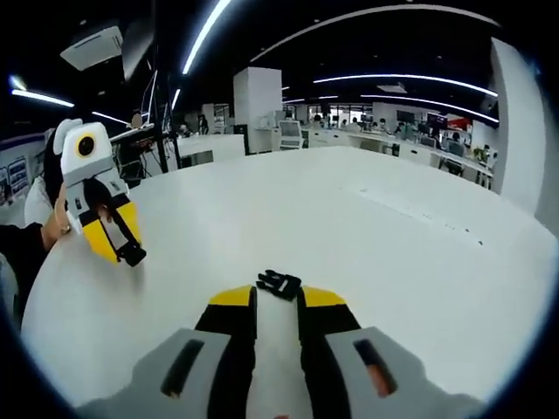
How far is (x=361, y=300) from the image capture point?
0.127m

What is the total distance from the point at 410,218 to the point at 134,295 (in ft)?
1.257

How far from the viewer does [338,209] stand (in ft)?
0.918

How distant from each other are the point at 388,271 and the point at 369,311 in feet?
0.187

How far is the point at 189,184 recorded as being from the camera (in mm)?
402

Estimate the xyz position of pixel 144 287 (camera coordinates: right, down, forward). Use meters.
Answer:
(-0.130, 0.077, 0.130)

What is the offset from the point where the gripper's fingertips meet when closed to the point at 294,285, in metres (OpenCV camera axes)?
(0.001, 0.008, 0.011)

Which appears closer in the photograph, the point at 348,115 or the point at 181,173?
the point at 181,173

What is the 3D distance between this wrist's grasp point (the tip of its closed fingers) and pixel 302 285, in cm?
2.5

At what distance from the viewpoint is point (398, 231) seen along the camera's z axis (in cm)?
21.7

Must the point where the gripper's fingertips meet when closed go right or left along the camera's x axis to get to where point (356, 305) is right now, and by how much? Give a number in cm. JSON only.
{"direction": "right", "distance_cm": 5.1}

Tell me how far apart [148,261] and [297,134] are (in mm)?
3269

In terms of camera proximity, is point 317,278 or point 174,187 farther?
point 174,187

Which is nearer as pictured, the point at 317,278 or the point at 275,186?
the point at 317,278

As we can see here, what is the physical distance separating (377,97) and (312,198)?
5777 millimetres

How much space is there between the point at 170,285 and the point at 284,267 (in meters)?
0.111

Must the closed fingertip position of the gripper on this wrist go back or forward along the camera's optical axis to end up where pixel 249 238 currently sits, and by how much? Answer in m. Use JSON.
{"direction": "forward", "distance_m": 0.085}

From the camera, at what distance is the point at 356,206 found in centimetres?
29.2

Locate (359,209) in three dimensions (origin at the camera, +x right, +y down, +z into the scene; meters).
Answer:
(0.130, 0.003, 0.279)

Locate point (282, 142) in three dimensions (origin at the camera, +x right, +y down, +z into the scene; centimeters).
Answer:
(6.7, -125.5, 337.2)

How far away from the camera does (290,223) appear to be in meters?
0.243

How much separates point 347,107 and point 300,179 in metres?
5.668

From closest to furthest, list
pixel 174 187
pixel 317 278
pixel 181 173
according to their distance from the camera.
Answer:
pixel 317 278, pixel 174 187, pixel 181 173

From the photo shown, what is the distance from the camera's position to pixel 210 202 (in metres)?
0.308

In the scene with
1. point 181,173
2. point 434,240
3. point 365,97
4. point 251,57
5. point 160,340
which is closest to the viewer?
point 160,340

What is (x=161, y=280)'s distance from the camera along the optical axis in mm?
142

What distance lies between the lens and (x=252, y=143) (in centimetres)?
460.2
